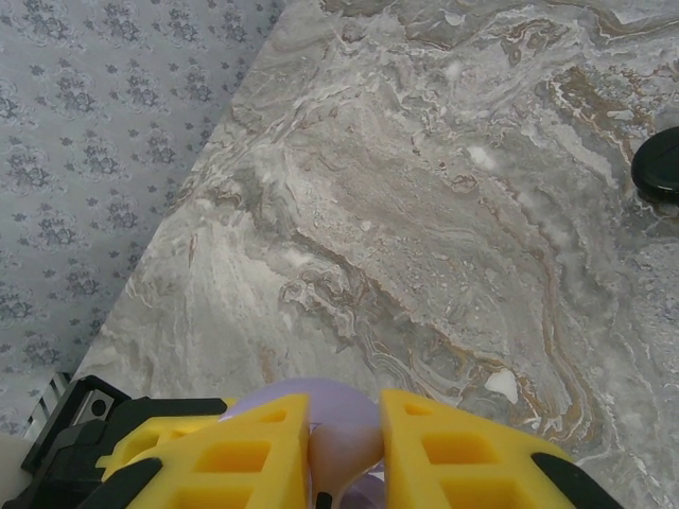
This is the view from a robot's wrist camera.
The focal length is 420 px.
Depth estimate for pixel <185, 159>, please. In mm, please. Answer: 661 mm
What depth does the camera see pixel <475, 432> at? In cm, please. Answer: 7.1 cm
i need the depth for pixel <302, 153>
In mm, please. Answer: 476 mm
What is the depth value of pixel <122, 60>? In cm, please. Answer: 56.1 cm
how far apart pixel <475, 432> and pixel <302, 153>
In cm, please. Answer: 43.6 cm
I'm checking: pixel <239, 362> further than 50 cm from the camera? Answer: no
